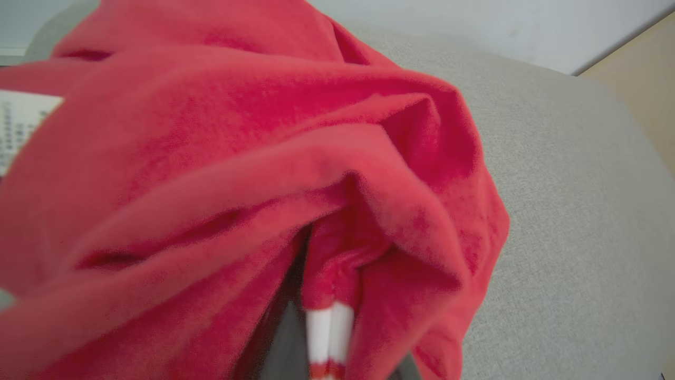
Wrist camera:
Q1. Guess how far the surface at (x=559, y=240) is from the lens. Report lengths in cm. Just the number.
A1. 18.9

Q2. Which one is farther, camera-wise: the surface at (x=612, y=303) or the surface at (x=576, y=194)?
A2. surface at (x=576, y=194)

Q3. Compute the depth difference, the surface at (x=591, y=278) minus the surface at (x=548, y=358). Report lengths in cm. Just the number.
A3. 3.3

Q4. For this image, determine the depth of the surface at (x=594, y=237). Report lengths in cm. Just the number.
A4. 20.3

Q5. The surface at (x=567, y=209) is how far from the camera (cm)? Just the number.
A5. 20.4

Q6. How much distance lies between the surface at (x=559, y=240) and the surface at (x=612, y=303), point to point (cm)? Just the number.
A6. 6.4

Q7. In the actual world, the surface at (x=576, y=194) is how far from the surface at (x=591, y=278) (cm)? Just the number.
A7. 7.3

